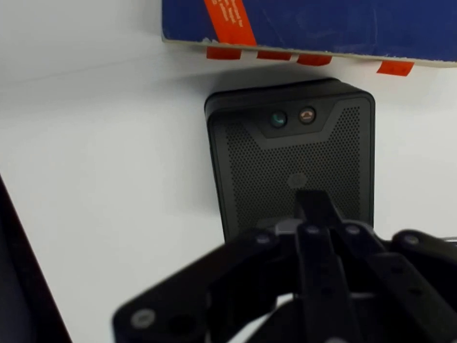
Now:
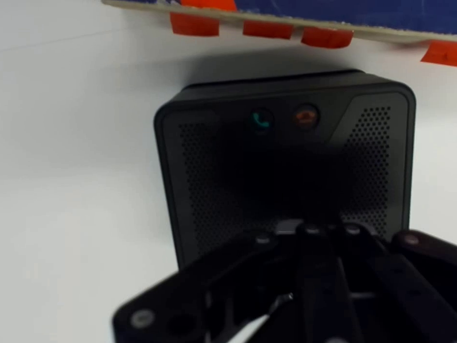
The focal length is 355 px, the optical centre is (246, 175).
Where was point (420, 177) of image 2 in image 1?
[380, 153]
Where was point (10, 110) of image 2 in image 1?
[77, 116]
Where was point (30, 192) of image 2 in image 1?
[90, 179]
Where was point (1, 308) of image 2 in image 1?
[63, 273]
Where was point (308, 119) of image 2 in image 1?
[308, 116]
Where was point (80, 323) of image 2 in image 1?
[127, 281]
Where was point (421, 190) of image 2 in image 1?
[380, 162]
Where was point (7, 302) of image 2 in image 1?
[69, 268]
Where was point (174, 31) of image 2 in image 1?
[208, 57]
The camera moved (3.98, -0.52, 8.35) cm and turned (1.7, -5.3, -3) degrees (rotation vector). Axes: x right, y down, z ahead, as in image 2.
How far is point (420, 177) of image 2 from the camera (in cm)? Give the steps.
In image 1: (380, 153)
Lens distortion: small
Corrected for the turn = (380, 153) rotated by (-1.7, 5.3, 3) degrees = (420, 171)
Parallax in y = 171 - 177 = -6 px, too small to triangulate
Depth: about 24.2 cm
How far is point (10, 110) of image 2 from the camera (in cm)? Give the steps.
In image 1: (77, 116)
Lens distortion: small
Corrected for the turn = (77, 116) rotated by (-1.7, 5.3, 3) degrees = (119, 121)
Parallax in x = 119 - 10 = 109 px
Pixels from centre = 119 - 246 = -127 px
Depth = (focal length * move right - pixels from centre * move ahead) / parallax = (355 * 3.98 - (-127) * 8.35) / 109 = (1412.9 - (-1060.45)) / 109 = 2473.35 / 109 = 22.7 cm
